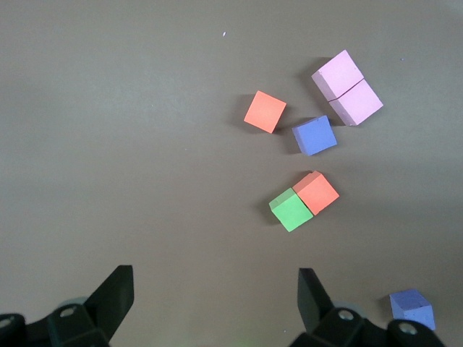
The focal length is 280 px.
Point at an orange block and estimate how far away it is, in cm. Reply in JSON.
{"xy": [265, 110], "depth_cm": 53.0}
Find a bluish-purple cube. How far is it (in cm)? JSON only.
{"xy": [410, 306], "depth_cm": 59.5}
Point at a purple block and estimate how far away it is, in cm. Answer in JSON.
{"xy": [359, 103], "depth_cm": 52.1}
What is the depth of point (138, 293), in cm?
67.5
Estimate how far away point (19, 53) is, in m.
0.585
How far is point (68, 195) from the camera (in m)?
0.637
